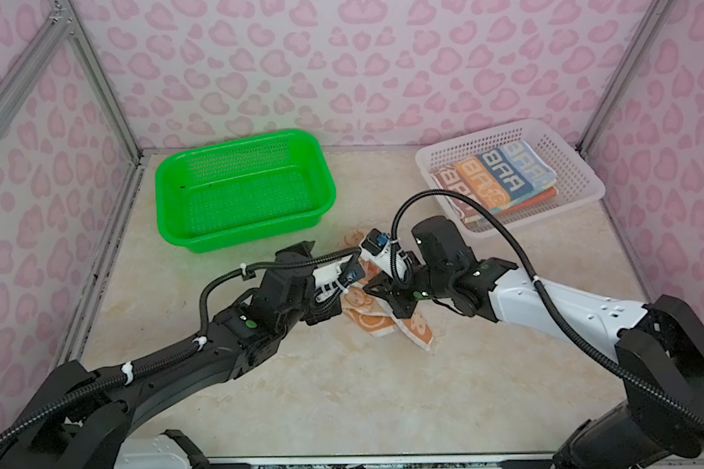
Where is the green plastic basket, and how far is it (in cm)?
(209, 197), 113.6 cm
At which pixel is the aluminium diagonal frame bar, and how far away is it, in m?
(59, 31), 0.896 m
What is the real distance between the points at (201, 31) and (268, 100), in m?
0.221
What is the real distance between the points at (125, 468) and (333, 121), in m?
0.872
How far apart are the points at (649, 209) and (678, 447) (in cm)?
71.9
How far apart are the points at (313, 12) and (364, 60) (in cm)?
16.0
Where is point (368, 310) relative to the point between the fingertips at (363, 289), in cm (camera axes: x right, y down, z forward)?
1.4, 5.6, 6.8
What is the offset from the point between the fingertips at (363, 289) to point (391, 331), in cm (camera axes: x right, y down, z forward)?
5.5, 8.8, 3.7
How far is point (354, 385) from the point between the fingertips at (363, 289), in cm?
17.7
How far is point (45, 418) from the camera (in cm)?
43.6
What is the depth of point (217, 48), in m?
1.047
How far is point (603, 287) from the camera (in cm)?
97.8
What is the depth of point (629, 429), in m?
0.524
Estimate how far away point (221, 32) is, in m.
1.015
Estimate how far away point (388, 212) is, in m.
1.100
